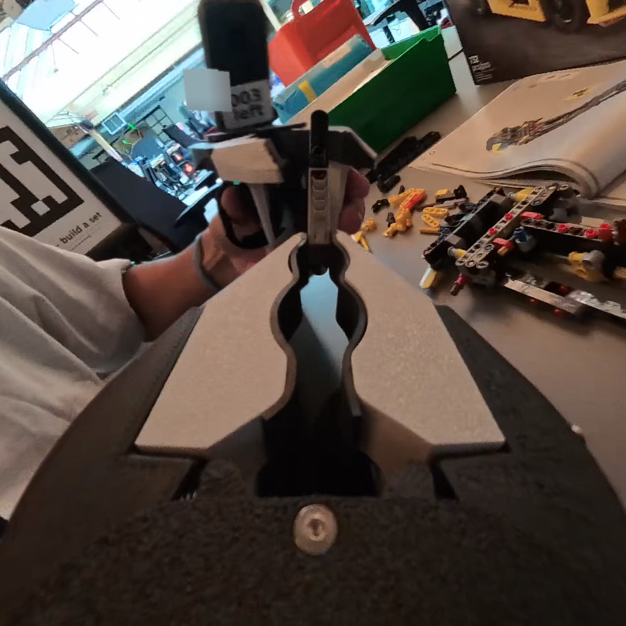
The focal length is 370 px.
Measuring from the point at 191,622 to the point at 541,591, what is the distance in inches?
1.61

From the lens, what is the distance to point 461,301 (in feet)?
0.870

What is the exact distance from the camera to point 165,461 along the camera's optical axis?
0.216ft

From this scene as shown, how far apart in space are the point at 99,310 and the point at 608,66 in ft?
1.939

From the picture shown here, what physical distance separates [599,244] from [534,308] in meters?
0.051

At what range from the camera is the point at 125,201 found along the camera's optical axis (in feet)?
4.412

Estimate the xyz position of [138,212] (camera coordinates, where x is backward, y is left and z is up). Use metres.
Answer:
(-1.343, 0.640, 0.384)

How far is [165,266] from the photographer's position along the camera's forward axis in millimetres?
414

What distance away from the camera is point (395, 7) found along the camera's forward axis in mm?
1343

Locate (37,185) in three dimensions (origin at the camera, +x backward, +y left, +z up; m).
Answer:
(-0.594, 0.447, 0.214)

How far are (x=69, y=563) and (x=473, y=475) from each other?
5.8 centimetres

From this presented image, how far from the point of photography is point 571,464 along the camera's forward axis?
0.207 ft

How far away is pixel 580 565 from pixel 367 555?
0.029m

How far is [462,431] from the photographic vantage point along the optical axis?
0.068m

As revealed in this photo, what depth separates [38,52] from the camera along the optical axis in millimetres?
4689

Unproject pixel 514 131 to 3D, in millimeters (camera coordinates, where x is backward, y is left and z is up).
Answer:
(-375, -217, 199)

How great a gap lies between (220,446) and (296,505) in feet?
0.061

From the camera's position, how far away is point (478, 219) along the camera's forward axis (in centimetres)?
27.3
